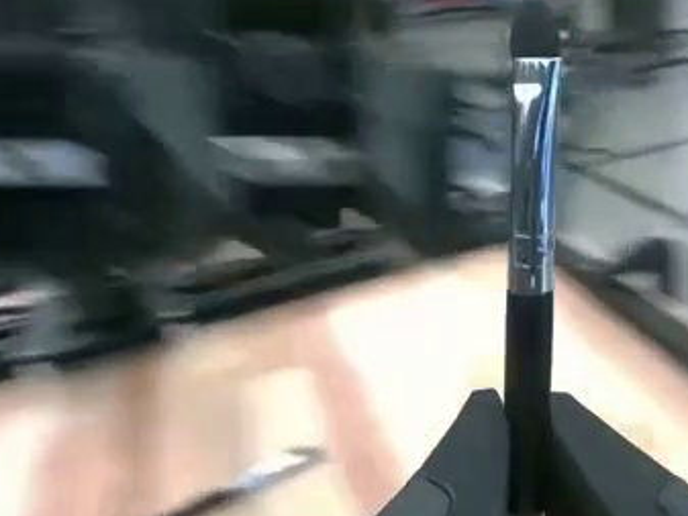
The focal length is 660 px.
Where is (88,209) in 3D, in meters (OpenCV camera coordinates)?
(-0.068, -0.013, 0.197)

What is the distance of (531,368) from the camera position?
0.301 feet

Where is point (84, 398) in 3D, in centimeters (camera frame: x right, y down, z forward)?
(-18.4, 10.3, 51.3)

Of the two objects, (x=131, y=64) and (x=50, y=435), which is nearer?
(x=131, y=64)

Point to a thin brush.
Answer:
(531, 237)

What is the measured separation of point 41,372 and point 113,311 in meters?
0.069

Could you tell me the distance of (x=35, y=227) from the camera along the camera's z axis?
20.1 cm

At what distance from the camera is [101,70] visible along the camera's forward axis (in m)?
0.185

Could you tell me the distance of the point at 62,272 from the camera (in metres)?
0.203

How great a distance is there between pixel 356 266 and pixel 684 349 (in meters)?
0.293

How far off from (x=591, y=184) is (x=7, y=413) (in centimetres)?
283.5

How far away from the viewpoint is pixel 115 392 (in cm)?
51.0

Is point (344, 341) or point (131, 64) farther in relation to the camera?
point (344, 341)

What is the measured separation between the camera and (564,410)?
92 mm

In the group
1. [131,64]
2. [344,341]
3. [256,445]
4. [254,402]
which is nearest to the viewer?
[131,64]

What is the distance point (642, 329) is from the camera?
1.440 feet

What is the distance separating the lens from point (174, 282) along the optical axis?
2.008 feet

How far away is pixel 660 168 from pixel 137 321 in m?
2.964
